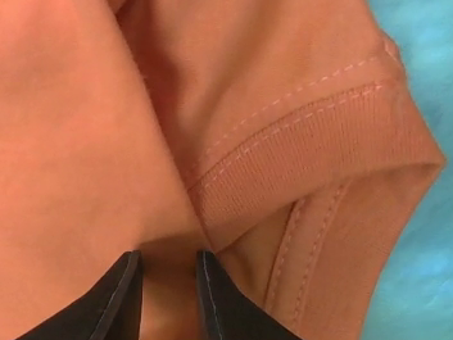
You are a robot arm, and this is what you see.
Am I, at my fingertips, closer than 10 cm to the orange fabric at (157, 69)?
Yes

